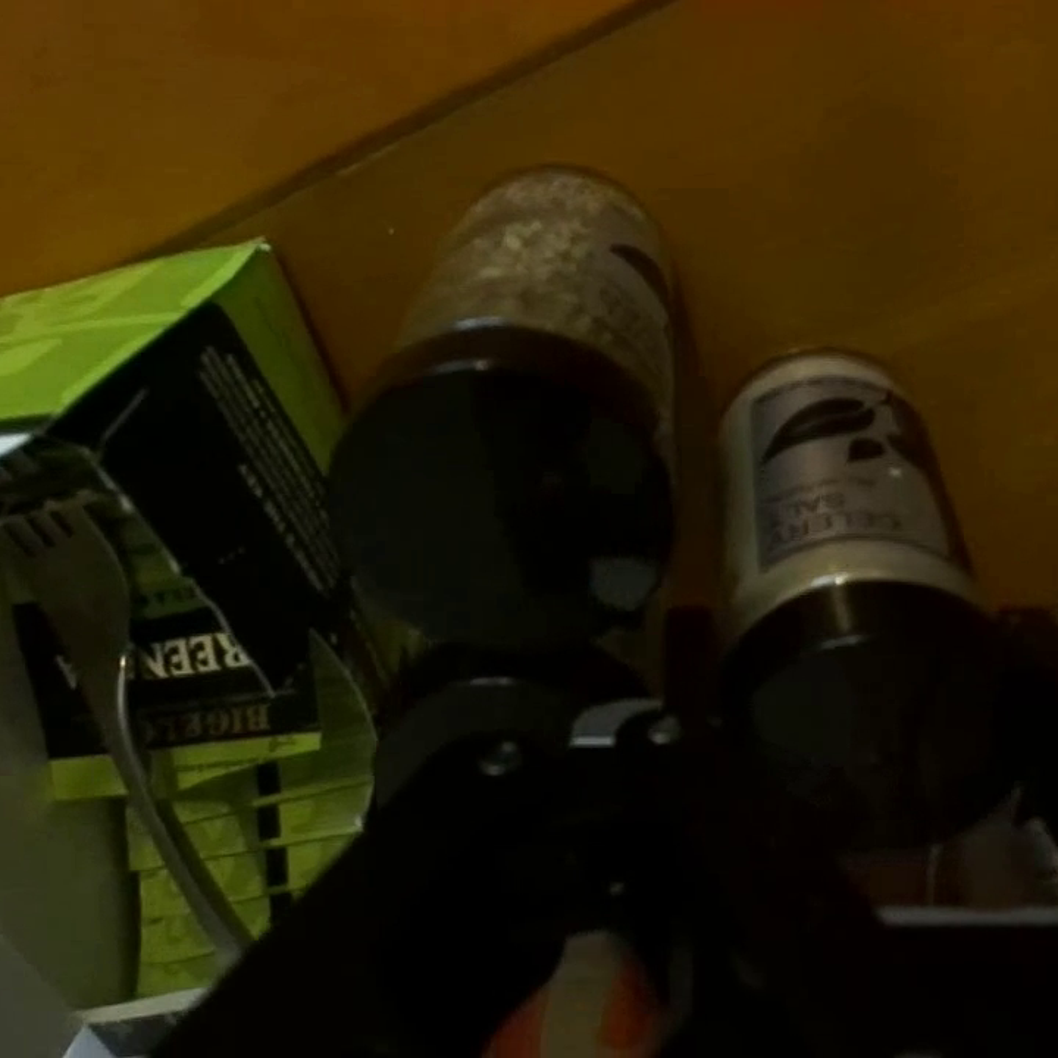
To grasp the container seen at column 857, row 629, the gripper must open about 37 millimetres.
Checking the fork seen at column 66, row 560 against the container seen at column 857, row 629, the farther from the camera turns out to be the fork.
